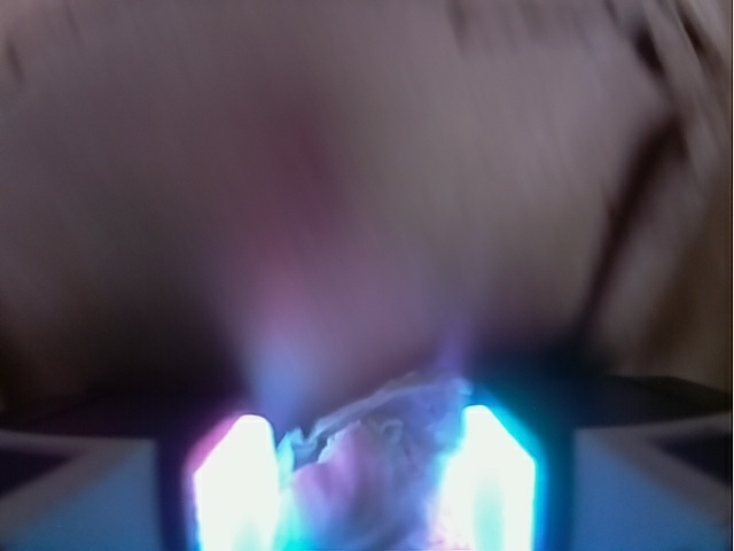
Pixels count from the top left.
Input: Length of the straight line joining the surface at (x=672, y=251) and the surface at (x=538, y=201)? Use a full sentence.
Output: Measured point to point, the surface at (x=672, y=251) and the surface at (x=538, y=201) are 3.4 cm apart.
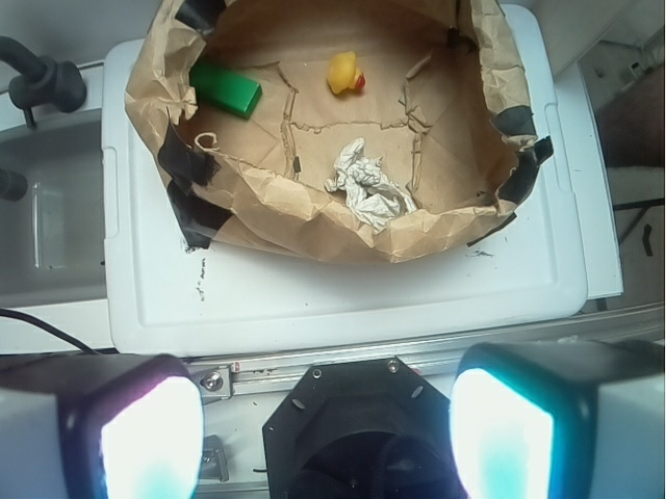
Input: Length of the straight line joining the surface at (x=534, y=200) and the surface at (x=249, y=69)? Use a full sentence.
Output: Measured point to point, the surface at (x=534, y=200) and the surface at (x=249, y=69) are 31.5 cm apart.
